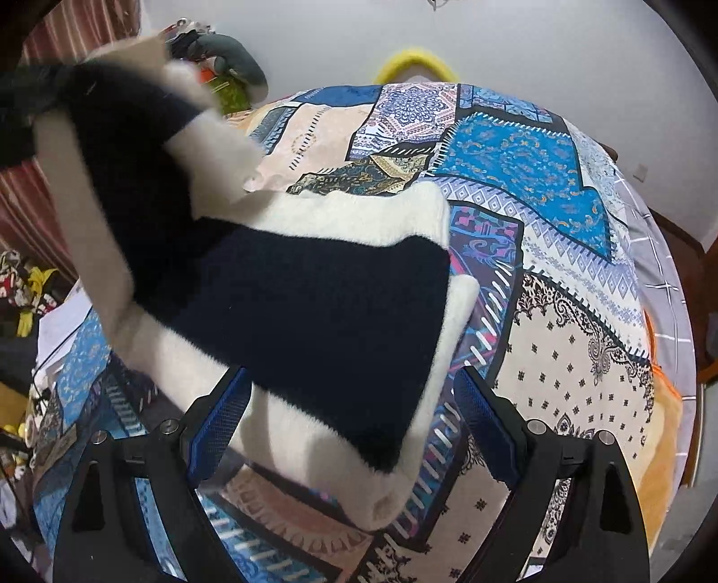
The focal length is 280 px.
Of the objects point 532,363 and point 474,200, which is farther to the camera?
point 474,200

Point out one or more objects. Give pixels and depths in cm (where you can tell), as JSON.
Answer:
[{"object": "patchwork bedspread", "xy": [560, 268], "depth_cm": 20.3}, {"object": "sweater", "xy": [134, 148]}]

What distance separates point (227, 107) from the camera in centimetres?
115.3

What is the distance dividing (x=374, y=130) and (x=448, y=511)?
50.9 cm

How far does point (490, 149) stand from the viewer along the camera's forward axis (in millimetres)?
342

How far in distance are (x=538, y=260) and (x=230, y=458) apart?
0.273 metres

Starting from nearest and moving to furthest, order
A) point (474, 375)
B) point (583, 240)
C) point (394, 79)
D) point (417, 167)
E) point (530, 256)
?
point (474, 375)
point (530, 256)
point (583, 240)
point (417, 167)
point (394, 79)

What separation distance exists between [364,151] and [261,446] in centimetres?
43.7

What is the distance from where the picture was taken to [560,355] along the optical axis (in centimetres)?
16.2

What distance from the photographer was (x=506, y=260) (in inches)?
7.66

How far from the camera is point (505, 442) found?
0.063 meters

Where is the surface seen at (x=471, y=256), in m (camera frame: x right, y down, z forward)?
(0.094, -0.033, 0.199)

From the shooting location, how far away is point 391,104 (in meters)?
0.432

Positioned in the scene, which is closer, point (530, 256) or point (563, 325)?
point (563, 325)

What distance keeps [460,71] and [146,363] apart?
140.8 cm

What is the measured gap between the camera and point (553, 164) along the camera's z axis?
0.303 meters

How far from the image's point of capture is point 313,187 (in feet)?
1.227

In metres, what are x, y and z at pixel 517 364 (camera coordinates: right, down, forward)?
(0.111, 0.044, 0.156)
